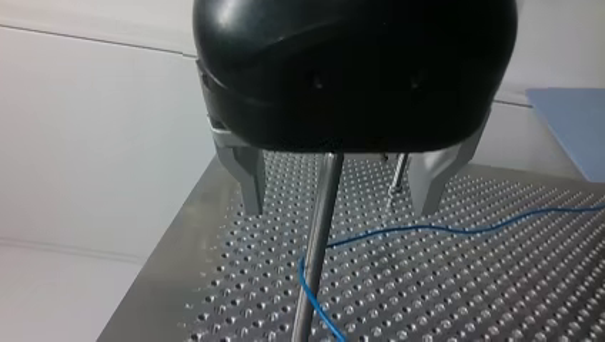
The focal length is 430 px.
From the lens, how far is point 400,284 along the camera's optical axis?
39.4cm

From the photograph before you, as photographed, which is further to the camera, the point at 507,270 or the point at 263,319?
the point at 507,270

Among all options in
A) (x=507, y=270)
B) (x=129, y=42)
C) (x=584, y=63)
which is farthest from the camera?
(x=584, y=63)

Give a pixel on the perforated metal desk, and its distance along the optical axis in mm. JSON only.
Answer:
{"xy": [498, 299], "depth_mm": 398}

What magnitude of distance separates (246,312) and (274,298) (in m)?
0.029

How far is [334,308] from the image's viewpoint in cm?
35.1

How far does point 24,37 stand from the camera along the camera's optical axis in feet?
3.671

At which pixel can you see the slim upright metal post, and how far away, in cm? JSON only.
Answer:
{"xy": [314, 264], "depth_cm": 25.7}

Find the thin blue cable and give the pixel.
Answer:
(457, 230)

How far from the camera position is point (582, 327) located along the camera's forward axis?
37.8 centimetres

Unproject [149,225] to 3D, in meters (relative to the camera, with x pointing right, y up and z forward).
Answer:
(-0.491, -0.128, 1.347)

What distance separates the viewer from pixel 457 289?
15.74 inches

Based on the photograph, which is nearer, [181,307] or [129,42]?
[181,307]

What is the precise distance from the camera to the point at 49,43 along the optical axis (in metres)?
1.122

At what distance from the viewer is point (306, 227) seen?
462 mm

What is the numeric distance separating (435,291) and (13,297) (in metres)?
1.233

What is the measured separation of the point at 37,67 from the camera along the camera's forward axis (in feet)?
3.775

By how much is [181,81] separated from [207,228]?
81.9cm

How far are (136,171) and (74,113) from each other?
224 millimetres

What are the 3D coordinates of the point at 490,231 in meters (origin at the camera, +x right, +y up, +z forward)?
(0.218, -0.056, 0.519)
